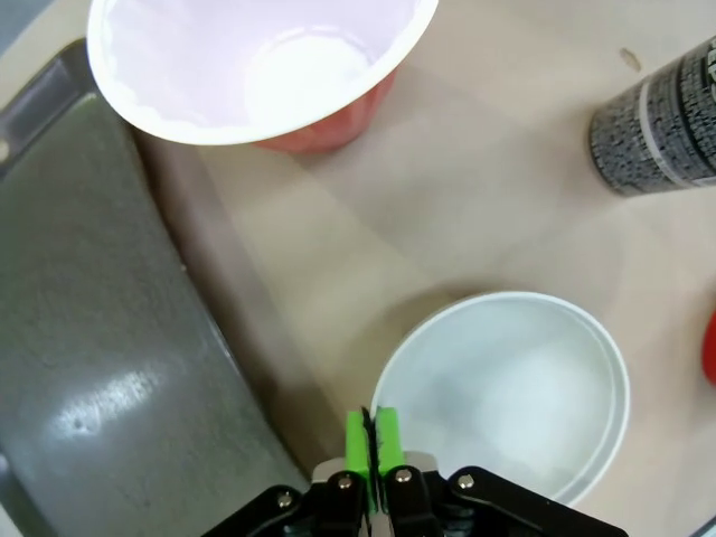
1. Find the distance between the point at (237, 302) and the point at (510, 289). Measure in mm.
133 mm
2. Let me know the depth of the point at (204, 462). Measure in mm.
200 mm
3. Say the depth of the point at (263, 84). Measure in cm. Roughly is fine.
18 cm
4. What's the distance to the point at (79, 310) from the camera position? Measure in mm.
195 mm
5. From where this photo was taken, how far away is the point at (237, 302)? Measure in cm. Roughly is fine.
19 cm
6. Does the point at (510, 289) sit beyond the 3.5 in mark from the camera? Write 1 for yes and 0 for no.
1
